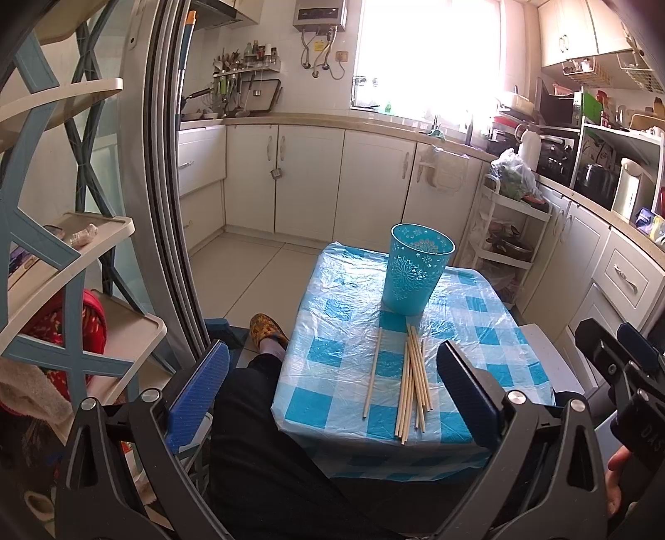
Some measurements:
From where the camera stands, is the point at (452, 361) or the point at (338, 132) closer?
Answer: The point at (452, 361).
Is it the case that the point at (496, 283) lies farther from the camera than the point at (491, 184)?
Answer: Yes.
Measure the straight-line distance from the point at (491, 184) to the point at (452, 361). I need it in feet. Roughly is fine.
Answer: ~4 feet.
